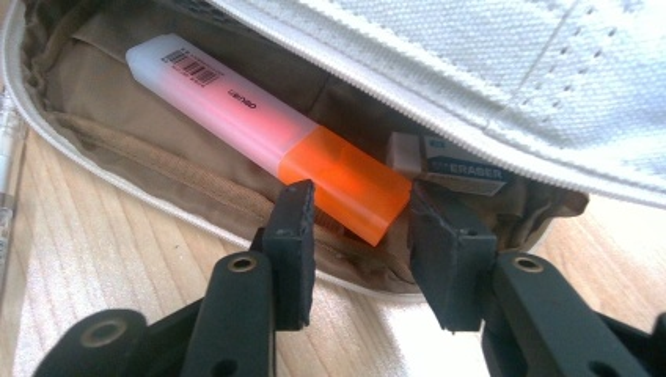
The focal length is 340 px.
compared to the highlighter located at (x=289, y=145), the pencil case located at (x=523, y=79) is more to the right in this shot.
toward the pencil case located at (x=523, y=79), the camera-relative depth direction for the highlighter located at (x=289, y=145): closer
